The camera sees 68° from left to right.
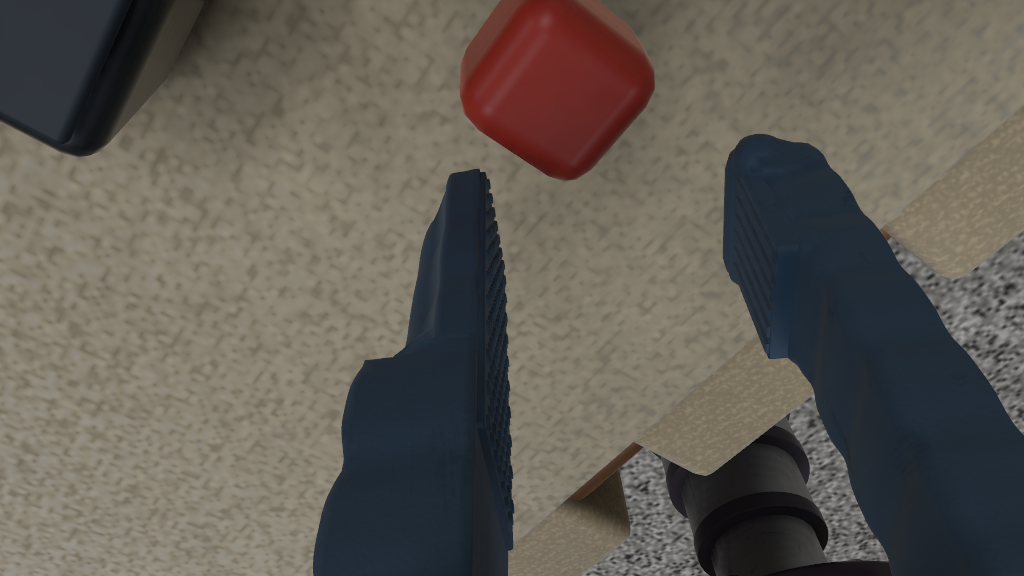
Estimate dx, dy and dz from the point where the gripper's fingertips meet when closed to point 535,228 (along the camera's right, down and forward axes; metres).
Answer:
(0.012, -0.004, 0.058)

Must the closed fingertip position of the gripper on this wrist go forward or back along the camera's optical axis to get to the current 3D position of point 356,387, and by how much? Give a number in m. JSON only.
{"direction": "back", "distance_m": 0.075}

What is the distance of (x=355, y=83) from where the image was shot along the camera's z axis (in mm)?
228

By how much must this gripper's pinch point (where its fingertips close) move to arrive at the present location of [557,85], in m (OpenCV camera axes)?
(0.013, -0.024, -0.050)

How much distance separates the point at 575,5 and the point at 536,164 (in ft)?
0.112

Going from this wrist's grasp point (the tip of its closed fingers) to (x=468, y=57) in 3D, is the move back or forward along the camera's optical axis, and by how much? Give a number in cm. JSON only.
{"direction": "back", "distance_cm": 3.7}

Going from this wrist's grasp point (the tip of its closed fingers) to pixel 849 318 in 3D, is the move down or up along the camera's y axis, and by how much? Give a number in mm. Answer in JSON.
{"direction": "down", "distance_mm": 22}

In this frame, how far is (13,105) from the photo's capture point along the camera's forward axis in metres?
0.169

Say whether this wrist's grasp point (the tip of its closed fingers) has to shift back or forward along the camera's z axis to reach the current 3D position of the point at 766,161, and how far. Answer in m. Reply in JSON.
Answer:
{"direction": "back", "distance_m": 0.030}

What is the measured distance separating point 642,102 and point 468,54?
41 millimetres

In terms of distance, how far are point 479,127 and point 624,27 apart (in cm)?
3.9

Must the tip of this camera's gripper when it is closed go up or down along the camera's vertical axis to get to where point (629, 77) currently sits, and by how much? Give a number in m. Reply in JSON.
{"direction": "up", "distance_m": 0.026}

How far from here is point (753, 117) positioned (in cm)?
24.1

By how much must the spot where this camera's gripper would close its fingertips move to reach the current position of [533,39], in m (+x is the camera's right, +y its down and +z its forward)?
(0.008, -0.032, -0.055)

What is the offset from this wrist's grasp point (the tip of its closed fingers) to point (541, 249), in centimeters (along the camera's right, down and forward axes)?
(1.4, 0.3, 6.3)

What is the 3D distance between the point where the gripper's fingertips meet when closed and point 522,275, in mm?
71

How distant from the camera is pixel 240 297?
272mm

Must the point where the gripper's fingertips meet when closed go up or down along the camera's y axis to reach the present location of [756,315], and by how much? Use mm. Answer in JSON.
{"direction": "down", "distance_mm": 23}

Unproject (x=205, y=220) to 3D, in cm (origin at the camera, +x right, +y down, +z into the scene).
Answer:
(-10.3, -2.3, 25.3)

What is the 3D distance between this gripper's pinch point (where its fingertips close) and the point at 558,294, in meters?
0.080
